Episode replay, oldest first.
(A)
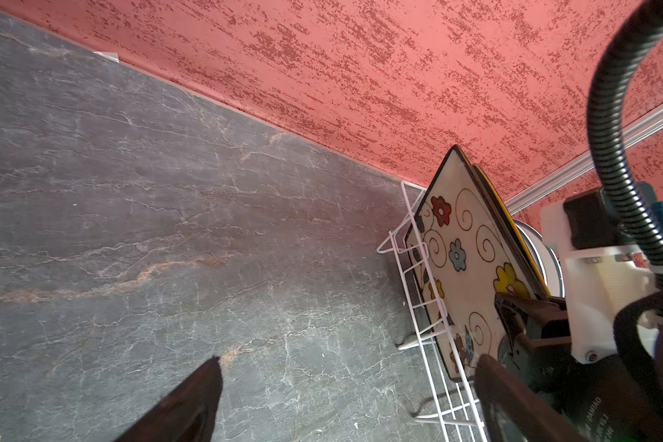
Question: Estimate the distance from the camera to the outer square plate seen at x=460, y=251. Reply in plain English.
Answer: Measured from the camera, the outer square plate seen at x=460, y=251 is 12.0 inches away.

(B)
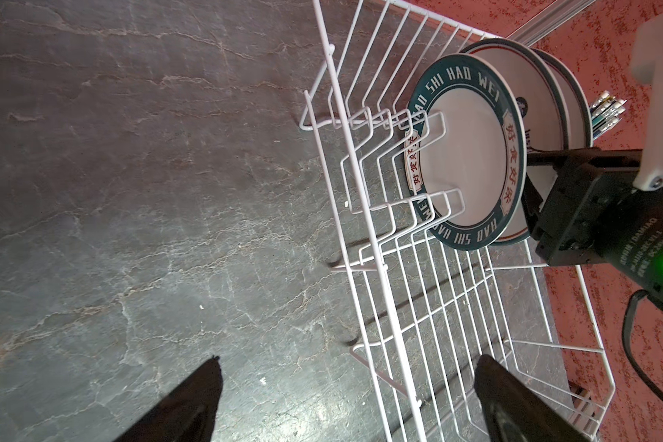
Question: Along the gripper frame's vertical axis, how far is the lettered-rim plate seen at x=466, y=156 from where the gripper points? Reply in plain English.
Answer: The up/down offset of the lettered-rim plate seen at x=466, y=156 from the tool axis, in the gripper's own frame, is 1.2 inches up.

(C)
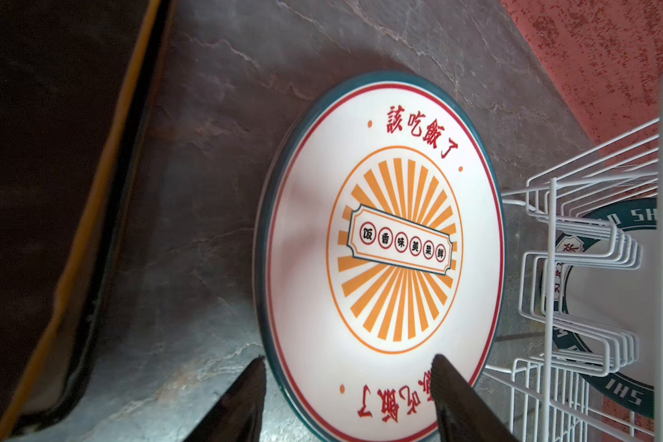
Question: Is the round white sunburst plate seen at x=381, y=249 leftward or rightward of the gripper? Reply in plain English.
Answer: To bring the tool in line with the round white sunburst plate seen at x=381, y=249, nudge it right.

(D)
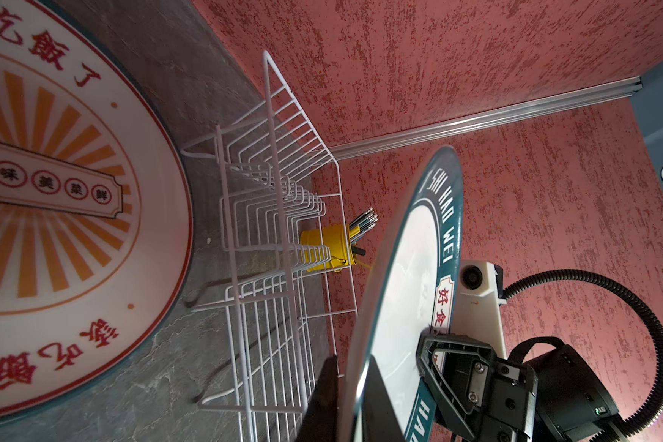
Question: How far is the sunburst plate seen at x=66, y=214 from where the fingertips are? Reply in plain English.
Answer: From the end effector fingertips to the sunburst plate seen at x=66, y=214 it is 7.3 inches.

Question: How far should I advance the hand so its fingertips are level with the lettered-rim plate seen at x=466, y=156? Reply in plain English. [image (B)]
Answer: Measured along the approach axis, the fingertips are short of the lettered-rim plate seen at x=466, y=156 by 7.7 inches.

